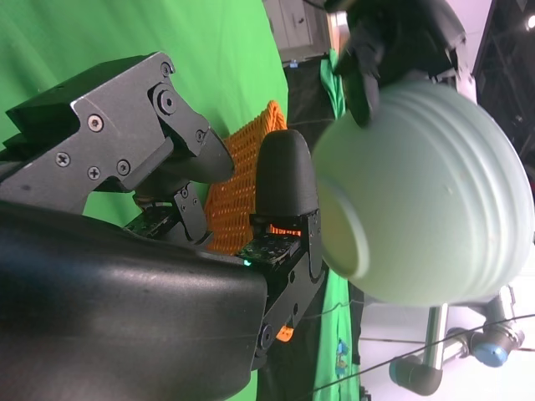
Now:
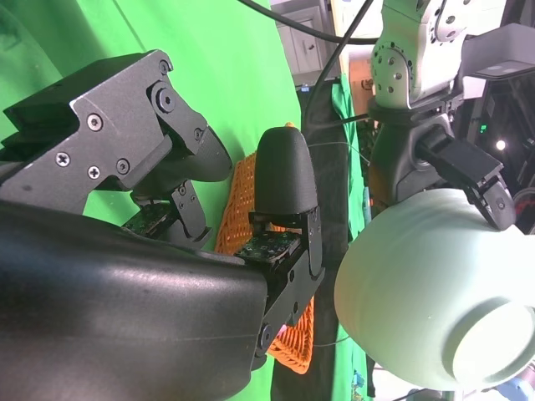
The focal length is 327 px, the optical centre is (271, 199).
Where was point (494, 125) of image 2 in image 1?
[483, 102]
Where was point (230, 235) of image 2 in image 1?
[214, 212]
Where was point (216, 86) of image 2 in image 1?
[199, 63]
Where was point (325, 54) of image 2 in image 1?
[315, 28]
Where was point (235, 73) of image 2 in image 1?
[218, 50]
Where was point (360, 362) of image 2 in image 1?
[345, 331]
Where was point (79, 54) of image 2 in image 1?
[54, 32]
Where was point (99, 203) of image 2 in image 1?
hidden
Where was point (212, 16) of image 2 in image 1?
out of view
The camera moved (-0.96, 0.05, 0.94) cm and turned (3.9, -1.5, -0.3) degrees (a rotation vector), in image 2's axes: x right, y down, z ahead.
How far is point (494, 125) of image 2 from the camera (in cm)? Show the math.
Match in image 1: (483, 102)
Lens distortion: small
Without the rotation = (483, 102) rotated by (-3.9, 1.5, 0.3) degrees = (492, 125)
Shift in x = 492 − 494 = -2 px, too small to triangulate
Depth by eye ≈ 455.8 cm
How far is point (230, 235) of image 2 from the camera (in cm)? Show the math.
Match in image 1: (214, 212)
Lens distortion: small
Without the rotation = (214, 212) rotated by (-3.9, 1.5, 0.3) degrees = (222, 234)
Shift in x = 222 − 230 = -8 px, too small to triangulate
Depth by eye ≈ 37.6 cm
